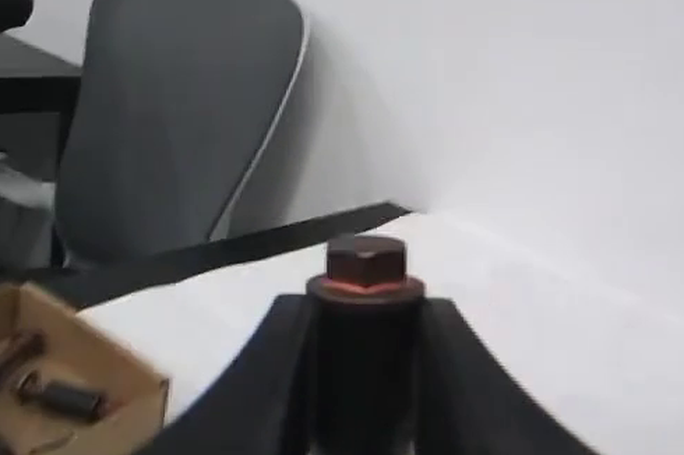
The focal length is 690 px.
> i need the depth for the grey chair
Measure in centimeters.
100.2 cm
> i need the depth for the cardboard box
Measure in centimeters.
42.1 cm
> i need the depth for the bolt
Measure in centimeters.
11.1 cm
> i need the depth for the short black sleeve
Measure in centimeters.
10.7 cm
> Does the width of the bolt exceed 2.8 cm?
no
